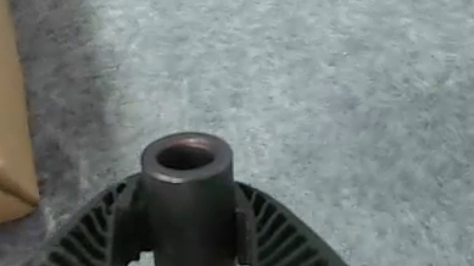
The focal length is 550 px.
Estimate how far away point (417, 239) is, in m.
0.252
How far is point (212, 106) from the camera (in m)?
0.279
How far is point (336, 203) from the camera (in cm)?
25.9
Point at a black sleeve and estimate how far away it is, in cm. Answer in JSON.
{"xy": [188, 227], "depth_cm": 12.2}
